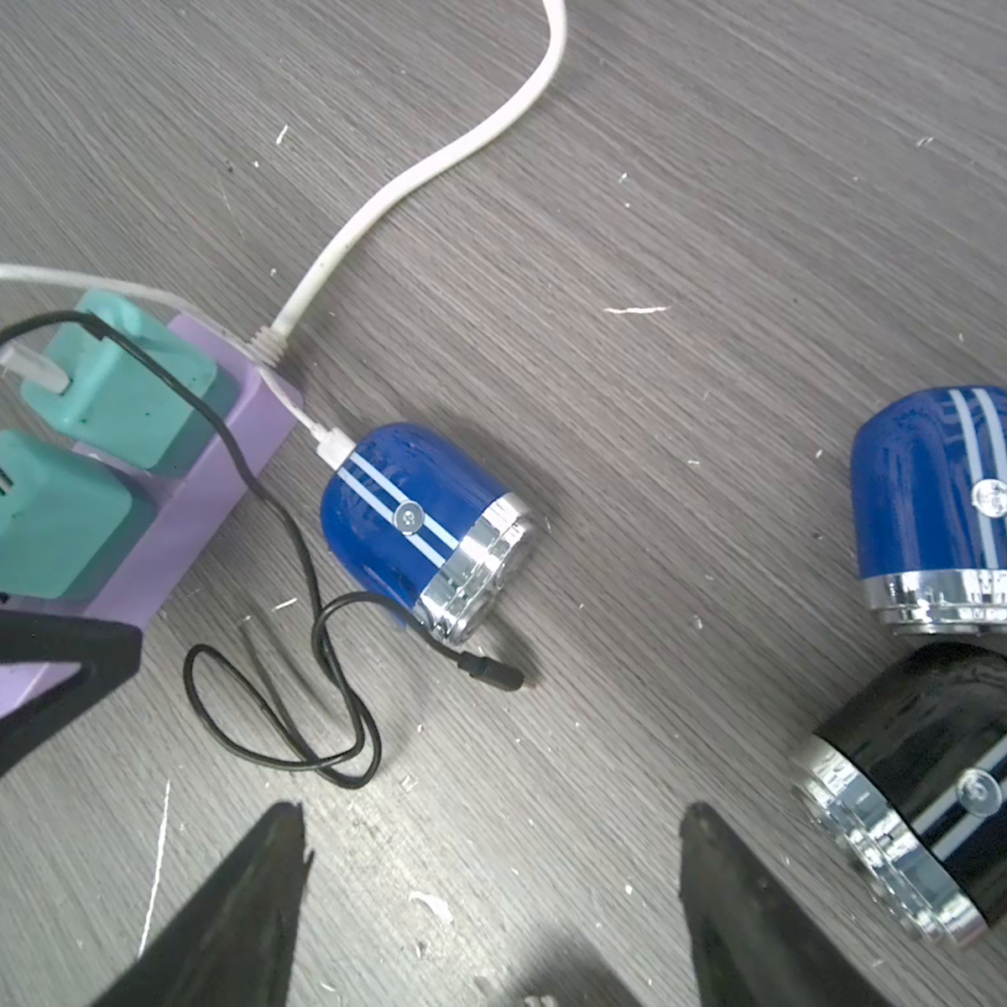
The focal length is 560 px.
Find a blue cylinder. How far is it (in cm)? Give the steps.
Position in the image: (972, 536)
Endpoints: (958, 388), (982, 631)
Size in pixels = √((982 - 958)² + (631 - 388)²) = 244 px
Real size ≈ 6.6 cm
Distance = focal length × real size / size in pixels = 560 × 6.6 / 244 = 15.1 cm
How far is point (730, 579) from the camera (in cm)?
19.5
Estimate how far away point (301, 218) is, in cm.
25.5
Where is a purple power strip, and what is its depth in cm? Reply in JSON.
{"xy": [195, 501], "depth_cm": 21.4}
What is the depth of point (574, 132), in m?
0.24
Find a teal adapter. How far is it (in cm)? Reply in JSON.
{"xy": [49, 515], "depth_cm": 17.2}
